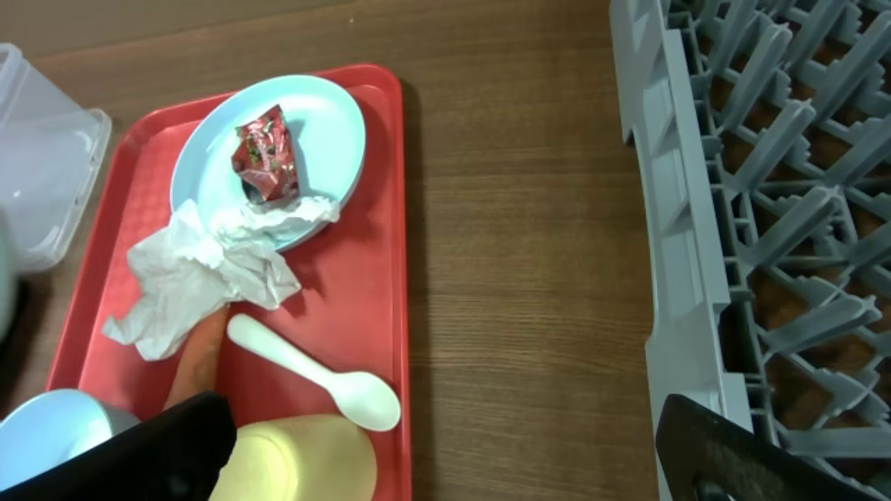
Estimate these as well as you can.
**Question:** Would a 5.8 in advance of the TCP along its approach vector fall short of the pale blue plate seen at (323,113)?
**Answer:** Yes

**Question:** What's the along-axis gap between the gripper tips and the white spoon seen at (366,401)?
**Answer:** 6.1 in

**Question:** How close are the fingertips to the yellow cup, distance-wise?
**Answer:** 6.3 in

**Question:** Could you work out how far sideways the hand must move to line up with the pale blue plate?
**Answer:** 4.3 in to the left

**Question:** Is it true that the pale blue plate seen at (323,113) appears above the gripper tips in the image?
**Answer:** Yes

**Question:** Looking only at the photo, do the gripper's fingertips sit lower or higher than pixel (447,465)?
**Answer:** Higher

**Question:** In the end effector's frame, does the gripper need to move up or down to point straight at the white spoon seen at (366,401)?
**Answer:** Down

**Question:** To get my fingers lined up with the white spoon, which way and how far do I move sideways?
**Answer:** 1.9 in to the left

